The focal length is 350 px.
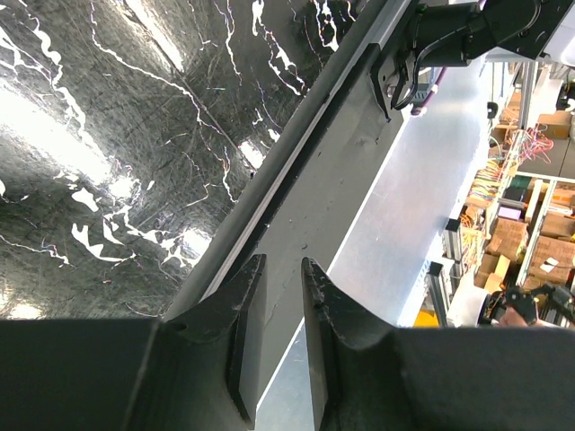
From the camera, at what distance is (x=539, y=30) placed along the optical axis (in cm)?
31.5

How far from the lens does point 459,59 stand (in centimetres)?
37.6

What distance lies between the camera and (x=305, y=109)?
0.297m

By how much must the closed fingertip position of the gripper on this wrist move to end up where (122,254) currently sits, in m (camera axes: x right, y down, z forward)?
(-0.093, 0.001, 0.049)

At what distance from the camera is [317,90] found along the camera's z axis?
0.994ft

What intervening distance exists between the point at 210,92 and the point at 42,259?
0.429ft

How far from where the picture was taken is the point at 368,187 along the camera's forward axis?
414mm

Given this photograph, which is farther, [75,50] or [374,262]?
[374,262]

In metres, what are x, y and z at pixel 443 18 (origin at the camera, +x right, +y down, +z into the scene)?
(0.165, -0.214, 0.369)

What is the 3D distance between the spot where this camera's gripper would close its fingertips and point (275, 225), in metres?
0.150

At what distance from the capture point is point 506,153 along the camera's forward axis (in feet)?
10.089

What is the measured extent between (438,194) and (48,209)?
0.635m

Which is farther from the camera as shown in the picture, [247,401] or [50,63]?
[50,63]

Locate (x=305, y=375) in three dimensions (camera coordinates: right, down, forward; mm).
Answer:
(20, 183, 407)

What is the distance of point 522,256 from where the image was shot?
11.116 ft

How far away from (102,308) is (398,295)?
1.705 feet

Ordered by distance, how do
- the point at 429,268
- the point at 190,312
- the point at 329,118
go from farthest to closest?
1. the point at 429,268
2. the point at 329,118
3. the point at 190,312

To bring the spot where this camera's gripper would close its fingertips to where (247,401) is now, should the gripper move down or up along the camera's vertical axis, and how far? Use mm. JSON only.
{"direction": "down", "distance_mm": 29}

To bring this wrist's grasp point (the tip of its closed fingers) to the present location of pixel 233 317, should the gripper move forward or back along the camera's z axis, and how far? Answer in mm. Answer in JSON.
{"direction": "back", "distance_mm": 68}

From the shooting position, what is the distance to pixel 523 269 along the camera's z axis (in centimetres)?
328.2

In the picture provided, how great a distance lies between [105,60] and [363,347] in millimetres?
184

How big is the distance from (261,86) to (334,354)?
229 millimetres

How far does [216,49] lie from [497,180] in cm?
337.8

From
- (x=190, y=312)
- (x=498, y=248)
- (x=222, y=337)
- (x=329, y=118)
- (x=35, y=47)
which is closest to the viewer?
(x=222, y=337)

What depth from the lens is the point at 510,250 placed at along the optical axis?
11.129 ft

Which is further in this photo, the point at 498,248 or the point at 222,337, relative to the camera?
the point at 498,248

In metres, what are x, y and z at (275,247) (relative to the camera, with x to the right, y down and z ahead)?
(-0.012, 0.025, 0.305)
